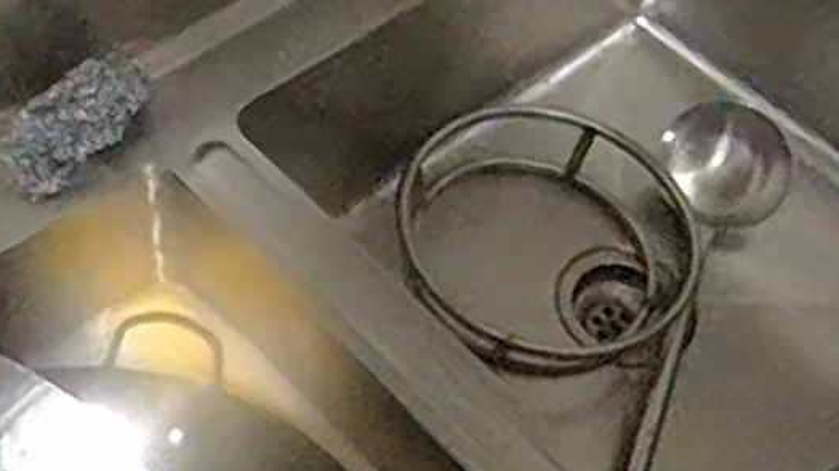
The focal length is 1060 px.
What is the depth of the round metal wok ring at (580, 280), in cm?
87.0
